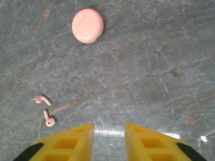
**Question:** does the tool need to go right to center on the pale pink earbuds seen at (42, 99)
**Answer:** No

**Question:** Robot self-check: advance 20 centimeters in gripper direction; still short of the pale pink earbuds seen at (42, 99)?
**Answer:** No

